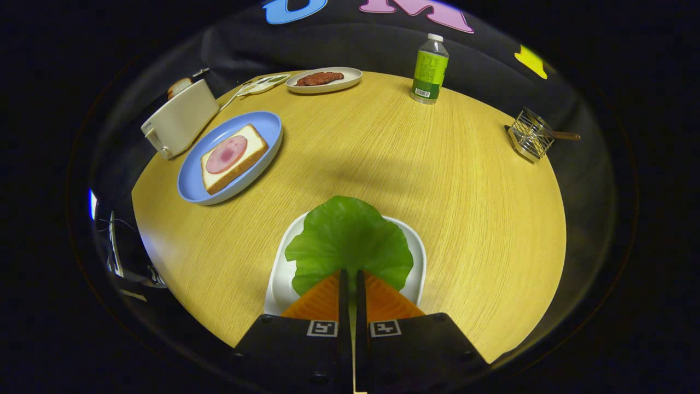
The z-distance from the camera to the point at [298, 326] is 61 mm.
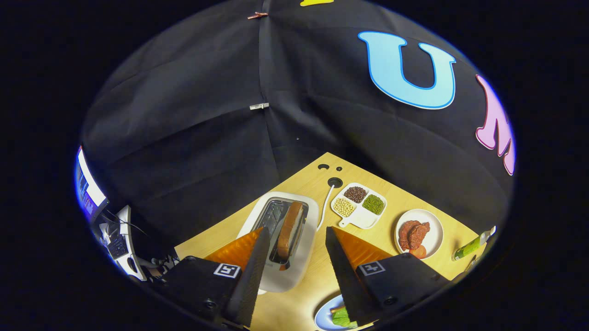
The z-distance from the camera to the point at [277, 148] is 904 mm.
